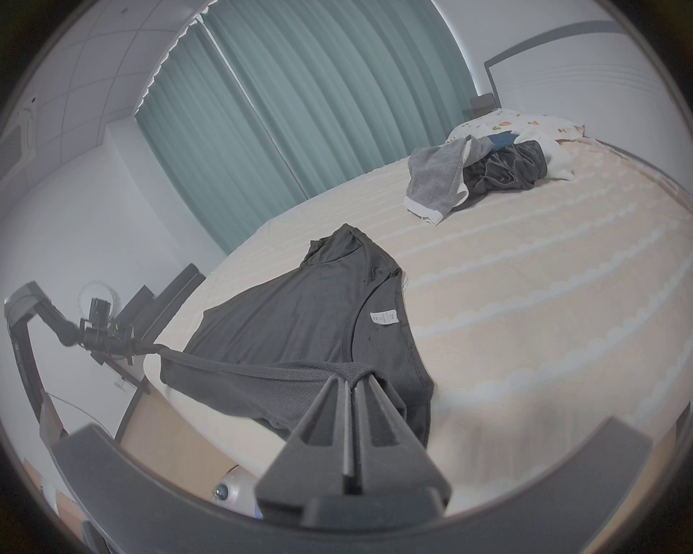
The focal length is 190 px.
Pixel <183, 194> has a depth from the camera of 182.5 cm.
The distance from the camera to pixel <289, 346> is 26.3 cm.
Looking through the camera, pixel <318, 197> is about 123.3 cm away.
